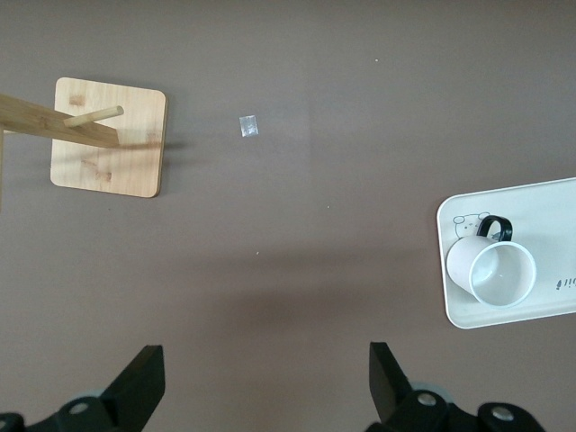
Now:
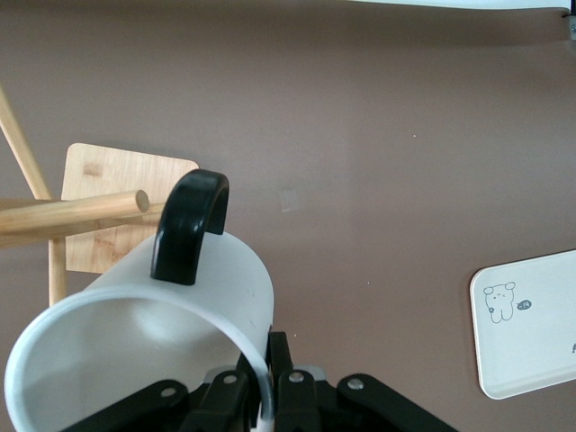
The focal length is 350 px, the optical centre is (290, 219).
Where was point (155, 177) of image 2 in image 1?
[128, 106]
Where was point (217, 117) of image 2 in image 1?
[181, 50]
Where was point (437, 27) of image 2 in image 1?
out of view
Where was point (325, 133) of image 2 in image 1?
[283, 61]
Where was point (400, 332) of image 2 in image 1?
[360, 256]
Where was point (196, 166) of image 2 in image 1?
[163, 95]
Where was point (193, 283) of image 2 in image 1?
moved
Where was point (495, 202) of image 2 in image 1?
[468, 128]
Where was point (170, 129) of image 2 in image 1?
[140, 62]
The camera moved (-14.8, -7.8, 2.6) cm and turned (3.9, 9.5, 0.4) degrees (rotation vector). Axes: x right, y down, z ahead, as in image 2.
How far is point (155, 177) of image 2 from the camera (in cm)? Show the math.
Match in image 1: (128, 106)
Lens distortion: small
Corrected for the turn = (128, 106) rotated by (-3.9, -9.5, -0.4) degrees = (54, 124)
Disparity in x = 54 - 155 = -101 px
Pixels from centre = 54 - 290 = -236 px
Depth = (focal length * move right - pixels from centre * move ahead) / disparity = (350 * (-14.8) - (-236) * 2.6) / (-101) = (-5180 - (-613.6)) / (-101) = -4566.4 / (-101) = 45.2 cm
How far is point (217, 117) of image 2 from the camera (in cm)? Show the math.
Match in image 1: (181, 50)
Lens distortion: small
Corrected for the turn = (181, 50) rotated by (-3.9, -9.5, -0.4) degrees = (117, 69)
Disparity in x = 117 - 217 = -100 px
Pixels from centre = 117 - 290 = -173 px
Depth = (focal length * move right - pixels from centre * move ahead) / disparity = (350 * (-14.8) - (-173) * 2.6) / (-100) = (-5180 - (-449.8)) / (-100) = -4730.2 / (-100) = 47.3 cm
